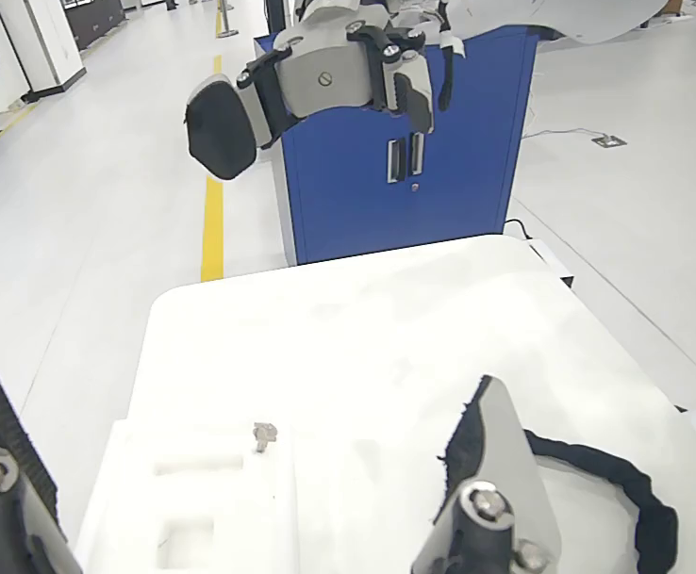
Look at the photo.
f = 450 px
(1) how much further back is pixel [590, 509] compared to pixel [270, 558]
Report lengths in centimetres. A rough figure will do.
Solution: Approximately 7 cm
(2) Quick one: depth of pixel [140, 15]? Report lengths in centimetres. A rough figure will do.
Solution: Approximately 631 cm
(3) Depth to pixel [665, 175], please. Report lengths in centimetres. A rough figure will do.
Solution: Approximately 231 cm
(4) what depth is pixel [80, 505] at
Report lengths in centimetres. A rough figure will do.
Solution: Approximately 100 cm
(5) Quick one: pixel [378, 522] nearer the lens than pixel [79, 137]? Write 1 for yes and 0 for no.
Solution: 1
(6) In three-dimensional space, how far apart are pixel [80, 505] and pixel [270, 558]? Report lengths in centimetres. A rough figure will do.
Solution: Approximately 97 cm
